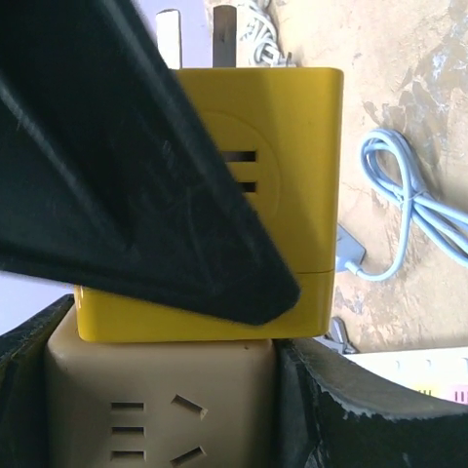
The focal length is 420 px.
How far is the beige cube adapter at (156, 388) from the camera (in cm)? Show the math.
Actual span ~ 5.4 cm
Endpoints: (48, 388), (273, 388)
Apparent span = 273 - 48 = 225 px
Distance from the camera = focal length * actual span / apparent span = 420 * 5.4 / 225 = 10.1 cm
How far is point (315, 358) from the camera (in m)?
0.092
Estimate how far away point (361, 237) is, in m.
0.502
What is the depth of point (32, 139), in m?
0.073
